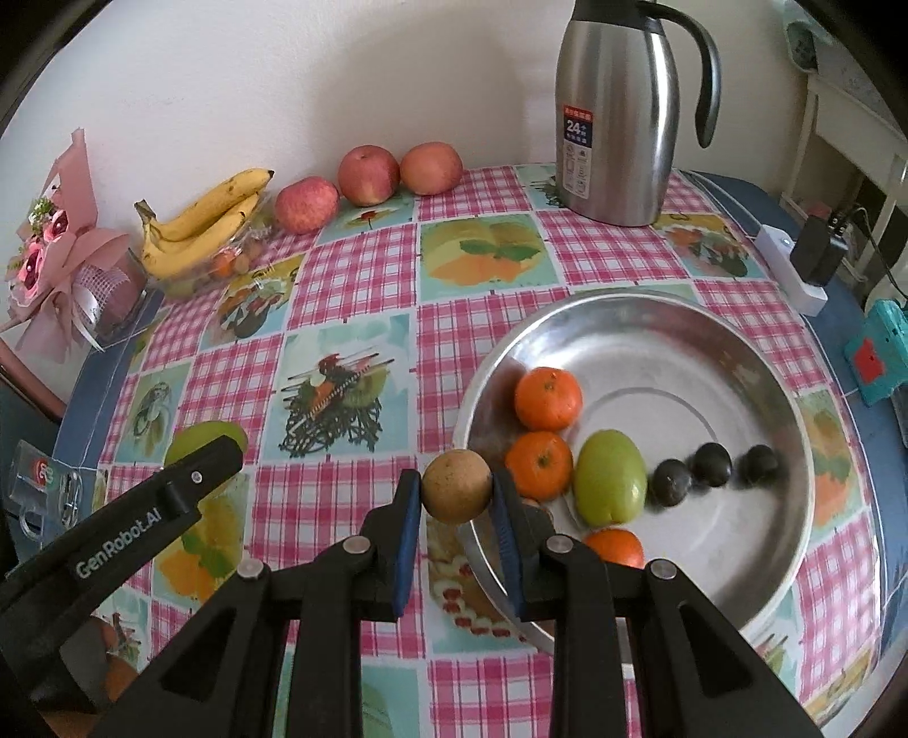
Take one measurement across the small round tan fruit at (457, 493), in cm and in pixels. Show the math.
Physical size ≈ 2.6 cm
Edges: (457, 449), (457, 524)
Apparent size = 524 - 449 = 75 px
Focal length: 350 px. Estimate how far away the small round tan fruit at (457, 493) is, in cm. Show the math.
Distance from the camera = focal length * physical size / apparent size = 350 * 2.6 / 75 = 12.1 cm
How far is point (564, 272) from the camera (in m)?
0.272
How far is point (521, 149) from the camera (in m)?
0.379
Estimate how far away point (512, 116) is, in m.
0.339
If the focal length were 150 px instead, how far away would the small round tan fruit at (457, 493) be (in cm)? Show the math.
Distance from the camera = focal length * physical size / apparent size = 150 * 2.6 / 75 = 5.2 cm
